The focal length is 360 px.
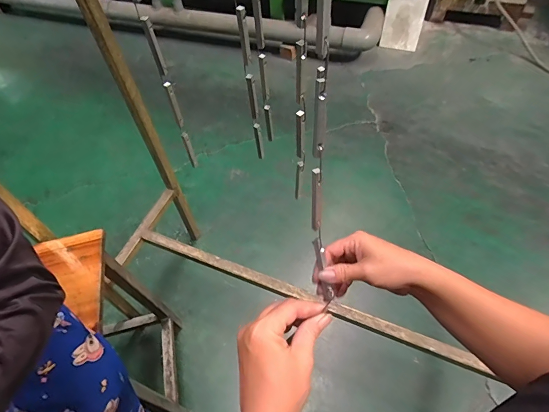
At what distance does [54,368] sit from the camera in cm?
49.3

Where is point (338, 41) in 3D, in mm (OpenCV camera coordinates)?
(358, -921, 1950)

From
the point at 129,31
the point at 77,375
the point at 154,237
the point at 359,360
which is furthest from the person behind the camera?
the point at 129,31

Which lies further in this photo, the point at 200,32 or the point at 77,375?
the point at 200,32

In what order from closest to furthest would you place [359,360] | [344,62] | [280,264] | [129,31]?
[359,360]
[280,264]
[344,62]
[129,31]

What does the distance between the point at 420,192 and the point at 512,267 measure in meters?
0.453

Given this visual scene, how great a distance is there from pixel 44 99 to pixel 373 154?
1.858 m

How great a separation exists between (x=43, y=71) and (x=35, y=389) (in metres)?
2.309

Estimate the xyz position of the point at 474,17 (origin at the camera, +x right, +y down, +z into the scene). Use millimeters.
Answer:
(1346, -1269, 2326)

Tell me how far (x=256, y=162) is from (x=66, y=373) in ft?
3.947

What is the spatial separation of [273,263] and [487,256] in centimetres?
86.6

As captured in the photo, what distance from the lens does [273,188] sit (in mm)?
1423

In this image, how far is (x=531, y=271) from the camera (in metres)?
1.405

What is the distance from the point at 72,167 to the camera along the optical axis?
1693 mm

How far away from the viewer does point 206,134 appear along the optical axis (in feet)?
5.925

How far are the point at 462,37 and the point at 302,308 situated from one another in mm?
2716

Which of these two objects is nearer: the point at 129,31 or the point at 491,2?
the point at 491,2

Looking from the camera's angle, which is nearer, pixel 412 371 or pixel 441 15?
pixel 412 371

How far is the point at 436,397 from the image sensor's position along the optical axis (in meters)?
1.146

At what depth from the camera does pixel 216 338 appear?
1244 millimetres

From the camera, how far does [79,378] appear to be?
508 millimetres

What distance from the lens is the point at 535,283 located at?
139.7 cm

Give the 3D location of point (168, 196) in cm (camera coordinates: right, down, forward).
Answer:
(-35.1, -3.1, 118.9)
